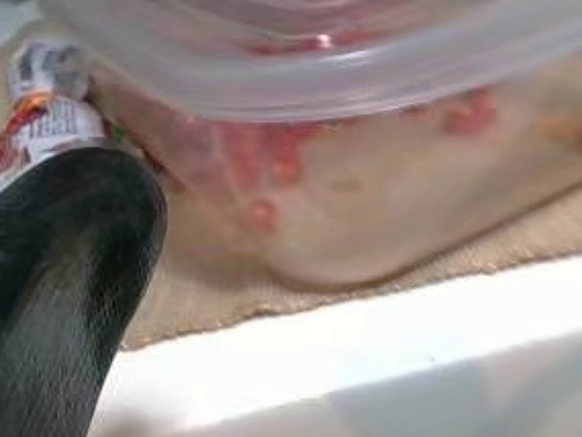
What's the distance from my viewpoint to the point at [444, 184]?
approximately 18.0cm

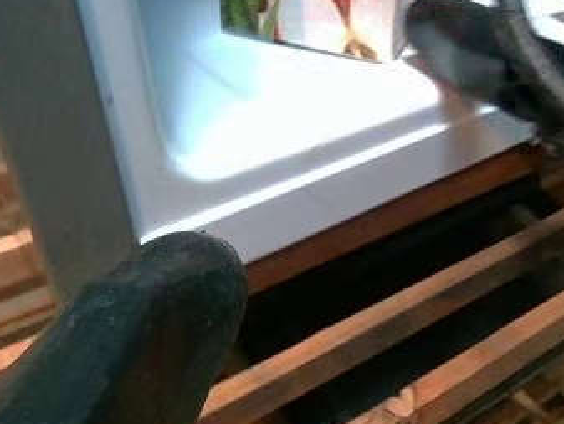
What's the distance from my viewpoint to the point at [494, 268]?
approximately 25.4cm

